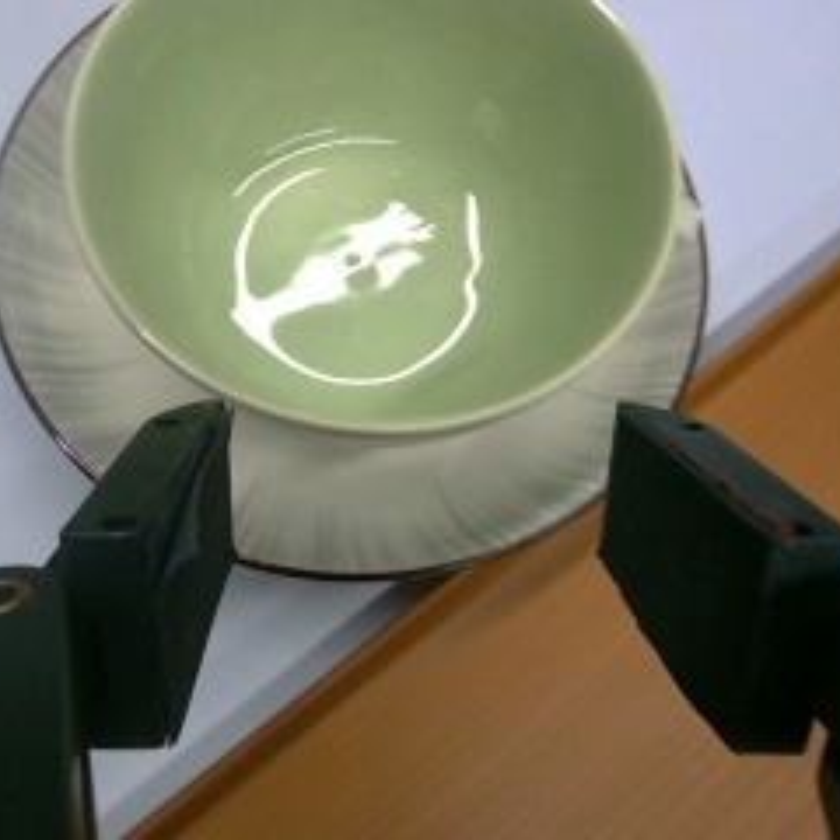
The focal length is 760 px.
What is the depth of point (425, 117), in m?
0.21
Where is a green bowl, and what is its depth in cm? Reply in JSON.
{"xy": [376, 173], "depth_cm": 22.2}
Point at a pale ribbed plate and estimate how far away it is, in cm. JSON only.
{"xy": [355, 505], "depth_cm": 18.9}
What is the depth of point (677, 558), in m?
0.09
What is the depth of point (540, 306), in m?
0.19
